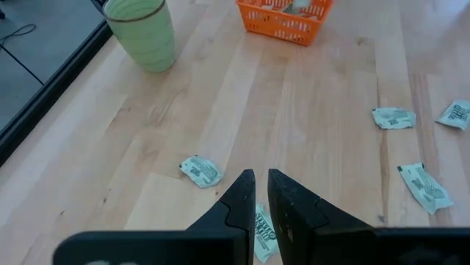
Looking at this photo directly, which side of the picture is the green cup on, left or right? left
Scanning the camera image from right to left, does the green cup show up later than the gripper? yes
